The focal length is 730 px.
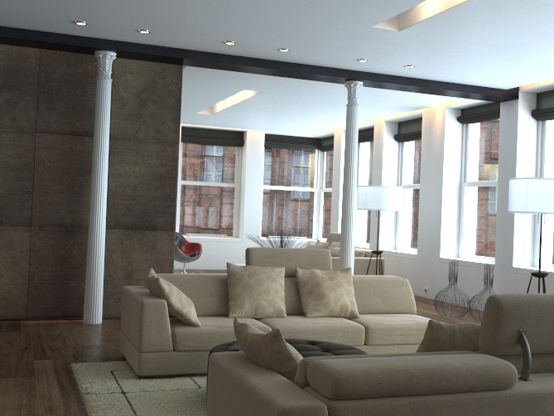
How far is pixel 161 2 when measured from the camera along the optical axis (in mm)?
6302

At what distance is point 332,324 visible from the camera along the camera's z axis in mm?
5867

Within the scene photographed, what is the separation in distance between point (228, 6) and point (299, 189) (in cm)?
1042

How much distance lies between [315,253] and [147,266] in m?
2.58

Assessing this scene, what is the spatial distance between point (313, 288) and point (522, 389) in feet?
11.3

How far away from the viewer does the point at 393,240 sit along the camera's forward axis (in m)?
13.2

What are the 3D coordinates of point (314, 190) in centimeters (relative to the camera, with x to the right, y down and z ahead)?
(85, -41, 1669)

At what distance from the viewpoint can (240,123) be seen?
14.5 meters

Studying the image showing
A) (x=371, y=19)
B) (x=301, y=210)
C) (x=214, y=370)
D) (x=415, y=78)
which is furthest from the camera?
(x=301, y=210)

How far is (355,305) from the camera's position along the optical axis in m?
6.26

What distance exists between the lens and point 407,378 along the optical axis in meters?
2.68

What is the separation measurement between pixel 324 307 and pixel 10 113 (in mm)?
4079

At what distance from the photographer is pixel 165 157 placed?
844 cm

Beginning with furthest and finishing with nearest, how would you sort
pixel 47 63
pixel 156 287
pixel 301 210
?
1. pixel 301 210
2. pixel 47 63
3. pixel 156 287

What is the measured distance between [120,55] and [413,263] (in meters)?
6.11

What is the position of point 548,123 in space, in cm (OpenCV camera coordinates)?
(359, -112, 950)

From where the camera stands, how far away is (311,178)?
54.9 feet

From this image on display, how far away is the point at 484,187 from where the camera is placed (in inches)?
423

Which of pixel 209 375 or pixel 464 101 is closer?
pixel 209 375

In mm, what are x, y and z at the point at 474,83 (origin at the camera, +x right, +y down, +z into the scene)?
(2504, -1577, 9150)

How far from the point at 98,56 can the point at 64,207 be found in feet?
5.46

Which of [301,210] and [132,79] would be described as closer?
[132,79]

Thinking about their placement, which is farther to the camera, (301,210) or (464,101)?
(301,210)
